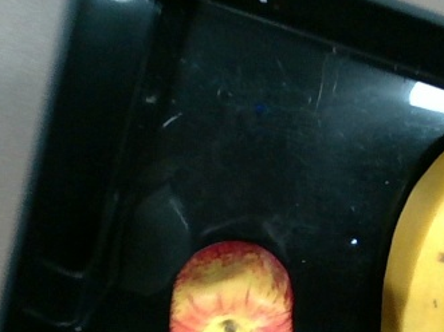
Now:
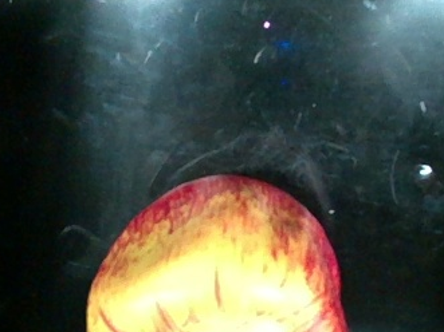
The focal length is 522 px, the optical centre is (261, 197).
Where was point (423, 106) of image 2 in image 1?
[353, 208]
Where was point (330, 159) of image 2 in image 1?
[304, 233]
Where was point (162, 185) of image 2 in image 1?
[212, 239]
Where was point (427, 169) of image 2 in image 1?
[355, 241]
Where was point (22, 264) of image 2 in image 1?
[122, 283]
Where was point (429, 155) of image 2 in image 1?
[356, 234]
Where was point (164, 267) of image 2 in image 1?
[230, 281]
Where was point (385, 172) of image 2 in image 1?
[333, 241]
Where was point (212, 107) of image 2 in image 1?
[243, 202]
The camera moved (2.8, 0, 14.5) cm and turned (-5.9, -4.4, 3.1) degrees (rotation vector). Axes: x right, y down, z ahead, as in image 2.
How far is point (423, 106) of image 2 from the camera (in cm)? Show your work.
In image 1: (353, 208)
Lens distortion: small
Without the rotation = (353, 208) rotated by (5.9, 4.4, -3.1) degrees = (394, 148)
Shift in y = 148 − 106 = 42 px
Pixels from centre = 148 − 197 = -49 px
Depth = (focal length × move down − pixels from centre × move ahead) ÷ shift = (522 × 0 − (-49) × 14.5) ÷ 42 = (0 − (-710.5)) ÷ 42 = 710.5 ÷ 42 = 16.9 cm
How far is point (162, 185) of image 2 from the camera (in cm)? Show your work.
In image 1: (212, 239)
Lens distortion: small
Without the rotation = (212, 239) rotated by (5.9, 4.4, -3.1) degrees = (253, 187)
Shift in x = 253 − 162 = 91 px
Pixels from centre = 253 − 261 = -8 px
Depth = (focal length × move right − pixels from centre × move ahead) ÷ shift = (522 × 2.8 − (-8) × 14.5) ÷ 91 = (1461.6 − (-116)) ÷ 91 = 1577.6 ÷ 91 = 17.3 cm
